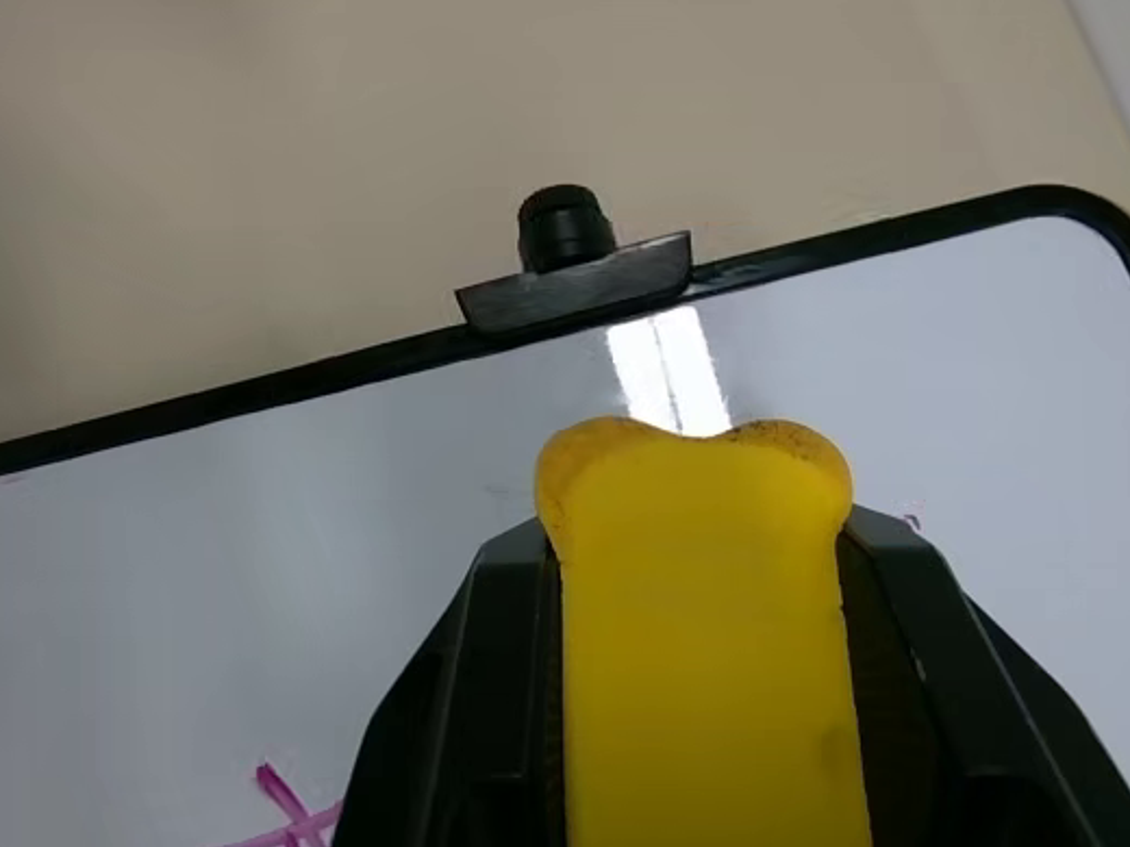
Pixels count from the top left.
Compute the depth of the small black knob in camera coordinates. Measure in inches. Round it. That's 4 in.
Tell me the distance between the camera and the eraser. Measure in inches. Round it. That's 3 in.
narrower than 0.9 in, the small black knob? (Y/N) Y
